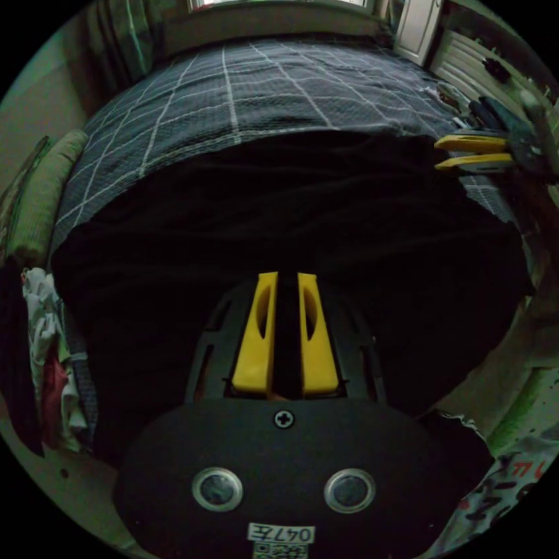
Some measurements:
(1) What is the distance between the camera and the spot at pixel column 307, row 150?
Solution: From where the picture was taken, the spot at pixel column 307, row 150 is about 25.1 cm away.
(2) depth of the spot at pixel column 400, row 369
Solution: The range from the camera to the spot at pixel column 400, row 369 is 17.0 cm.
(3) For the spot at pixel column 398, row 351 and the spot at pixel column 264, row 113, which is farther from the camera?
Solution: Of the spot at pixel column 398, row 351 and the spot at pixel column 264, row 113, the one with the larger depth is the spot at pixel column 264, row 113.
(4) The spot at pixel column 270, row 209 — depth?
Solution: The spot at pixel column 270, row 209 appears at a camera distance of 21.1 cm.
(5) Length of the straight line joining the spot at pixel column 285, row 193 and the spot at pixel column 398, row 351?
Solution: Taking depth into account, the spot at pixel column 285, row 193 and the spot at pixel column 398, row 351 are 23.1 cm apart.
